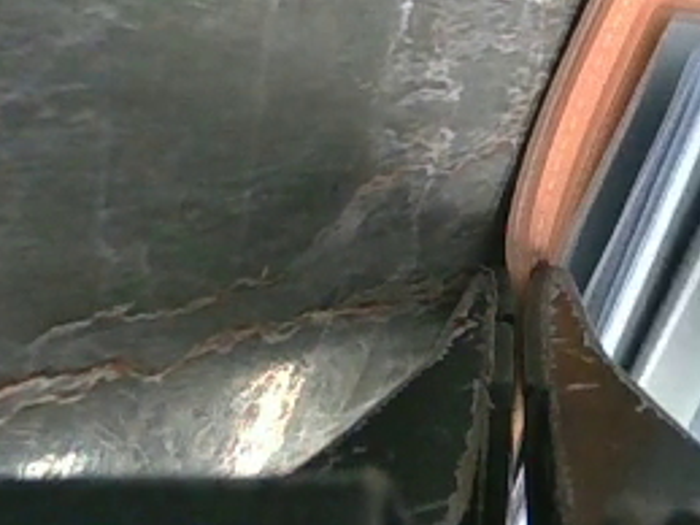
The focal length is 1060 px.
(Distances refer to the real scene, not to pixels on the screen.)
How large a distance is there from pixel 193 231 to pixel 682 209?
0.272ft

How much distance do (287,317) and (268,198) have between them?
0.70 inches

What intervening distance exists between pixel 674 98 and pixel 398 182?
48 millimetres

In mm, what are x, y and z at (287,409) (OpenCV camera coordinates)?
(-7, 18, 136)

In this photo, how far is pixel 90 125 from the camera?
0.10 meters

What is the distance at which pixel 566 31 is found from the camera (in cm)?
13.2

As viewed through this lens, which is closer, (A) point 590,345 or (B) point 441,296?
(A) point 590,345

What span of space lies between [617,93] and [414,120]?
0.118ft

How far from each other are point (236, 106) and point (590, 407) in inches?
1.74

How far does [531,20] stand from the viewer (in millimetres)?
126

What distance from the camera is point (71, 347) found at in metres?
0.11

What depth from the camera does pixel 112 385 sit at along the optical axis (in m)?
0.12

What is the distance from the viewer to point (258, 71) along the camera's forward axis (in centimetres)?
10.5

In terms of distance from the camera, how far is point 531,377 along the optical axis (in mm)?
106

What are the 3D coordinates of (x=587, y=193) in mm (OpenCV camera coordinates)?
(34, -10, 150)

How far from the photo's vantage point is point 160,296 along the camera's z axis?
0.11 m

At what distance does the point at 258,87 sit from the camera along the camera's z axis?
0.11 metres

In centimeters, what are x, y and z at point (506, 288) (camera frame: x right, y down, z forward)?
(2.1, 0.3, 14.2)

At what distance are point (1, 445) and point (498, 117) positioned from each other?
0.218ft

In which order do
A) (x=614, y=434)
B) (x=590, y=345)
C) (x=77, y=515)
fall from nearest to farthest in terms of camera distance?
1. (x=77, y=515)
2. (x=614, y=434)
3. (x=590, y=345)

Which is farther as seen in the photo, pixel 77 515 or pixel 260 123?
pixel 260 123

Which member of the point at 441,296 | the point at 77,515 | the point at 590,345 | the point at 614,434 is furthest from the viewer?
the point at 441,296

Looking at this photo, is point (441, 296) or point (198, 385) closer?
point (198, 385)
